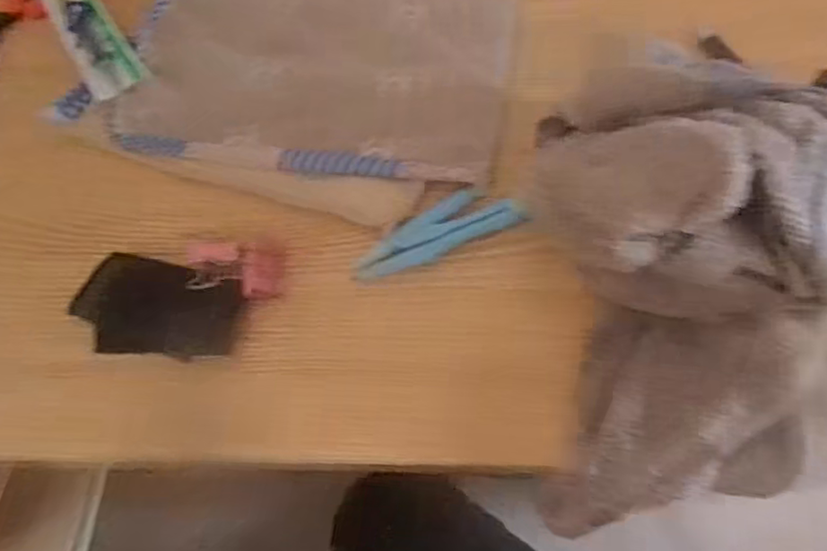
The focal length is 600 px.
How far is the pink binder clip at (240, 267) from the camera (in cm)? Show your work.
Opposite edges: (188, 264), (286, 265)
Real size: about 4.1 cm
Size in pixels = sqrt((286 - 188)^2 + (265 - 264)^2) = 98 px
Distance from the camera = focal length * real size / size in pixels = 600 * 4.1 / 98 = 25.1 cm
